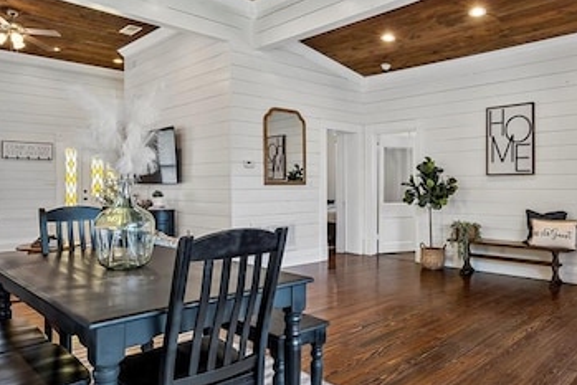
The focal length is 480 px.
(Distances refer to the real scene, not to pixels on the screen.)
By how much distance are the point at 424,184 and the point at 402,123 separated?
1.13 m

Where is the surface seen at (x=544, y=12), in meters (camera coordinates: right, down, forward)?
(2.57, -1.80, 4.61)

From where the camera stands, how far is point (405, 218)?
303 inches

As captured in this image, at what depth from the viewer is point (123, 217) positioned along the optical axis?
2240 millimetres

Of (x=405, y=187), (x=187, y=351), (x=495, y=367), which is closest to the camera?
(x=187, y=351)

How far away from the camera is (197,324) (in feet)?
5.24

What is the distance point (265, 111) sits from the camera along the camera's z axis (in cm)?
611

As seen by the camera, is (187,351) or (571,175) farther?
(571,175)

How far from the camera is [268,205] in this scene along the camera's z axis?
620 centimetres

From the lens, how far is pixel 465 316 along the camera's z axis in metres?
4.04

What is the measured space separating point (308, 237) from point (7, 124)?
5144 mm

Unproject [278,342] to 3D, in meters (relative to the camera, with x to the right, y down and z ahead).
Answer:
(-0.04, 0.68, 2.19)

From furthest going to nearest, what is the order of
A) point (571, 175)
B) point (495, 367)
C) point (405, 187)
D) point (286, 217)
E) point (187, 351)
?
point (405, 187), point (286, 217), point (571, 175), point (495, 367), point (187, 351)

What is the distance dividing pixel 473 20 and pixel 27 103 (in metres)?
6.88

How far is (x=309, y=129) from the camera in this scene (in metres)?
6.66

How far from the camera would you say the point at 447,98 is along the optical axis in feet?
21.2

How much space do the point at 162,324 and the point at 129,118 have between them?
2.65m

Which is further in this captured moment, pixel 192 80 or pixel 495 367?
pixel 192 80

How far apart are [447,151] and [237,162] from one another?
288 centimetres

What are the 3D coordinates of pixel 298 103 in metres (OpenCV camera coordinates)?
(0.15, -1.22, 6.50)

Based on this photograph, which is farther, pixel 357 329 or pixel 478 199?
pixel 478 199

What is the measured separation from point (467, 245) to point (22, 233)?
22.4 feet

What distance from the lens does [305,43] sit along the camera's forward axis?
627 centimetres
